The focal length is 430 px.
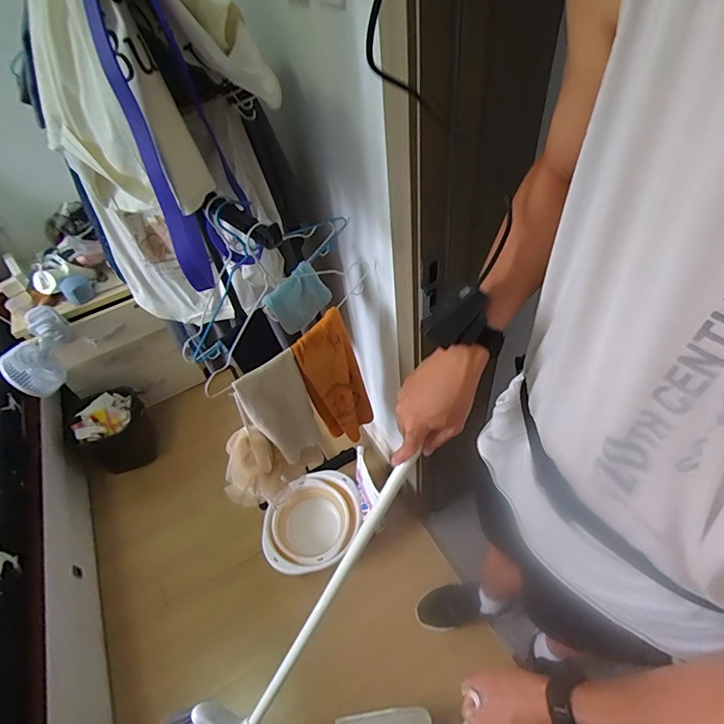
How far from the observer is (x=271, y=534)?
1.264 m

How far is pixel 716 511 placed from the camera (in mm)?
281

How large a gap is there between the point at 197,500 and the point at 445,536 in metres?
0.865

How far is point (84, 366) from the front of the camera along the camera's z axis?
1.527m

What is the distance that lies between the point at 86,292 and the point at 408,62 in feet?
4.455

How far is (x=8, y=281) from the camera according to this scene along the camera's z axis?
1.462m

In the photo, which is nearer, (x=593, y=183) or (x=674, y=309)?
(x=674, y=309)

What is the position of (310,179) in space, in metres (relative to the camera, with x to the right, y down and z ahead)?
(-0.108, -0.383, 0.901)

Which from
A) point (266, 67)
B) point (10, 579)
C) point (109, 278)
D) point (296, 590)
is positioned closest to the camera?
point (266, 67)

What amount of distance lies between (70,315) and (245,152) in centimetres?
99.2

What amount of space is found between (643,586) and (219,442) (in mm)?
1416

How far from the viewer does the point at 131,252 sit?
909 mm

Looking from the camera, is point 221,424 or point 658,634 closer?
point 658,634

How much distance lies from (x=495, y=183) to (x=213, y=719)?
0.983 m

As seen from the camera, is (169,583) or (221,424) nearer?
(169,583)

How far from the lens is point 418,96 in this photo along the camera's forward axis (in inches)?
19.64

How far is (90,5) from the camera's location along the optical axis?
1.442ft

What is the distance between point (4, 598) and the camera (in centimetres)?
97.4

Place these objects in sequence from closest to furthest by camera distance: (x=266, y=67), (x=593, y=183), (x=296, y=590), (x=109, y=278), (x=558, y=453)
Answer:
(x=593, y=183), (x=558, y=453), (x=266, y=67), (x=296, y=590), (x=109, y=278)

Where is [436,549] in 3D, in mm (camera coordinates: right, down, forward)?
(237, 592, 1352)

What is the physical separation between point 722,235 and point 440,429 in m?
0.314

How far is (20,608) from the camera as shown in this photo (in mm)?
999

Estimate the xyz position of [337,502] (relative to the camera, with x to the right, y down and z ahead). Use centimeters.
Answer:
(-7.6, 43.8, 133.5)
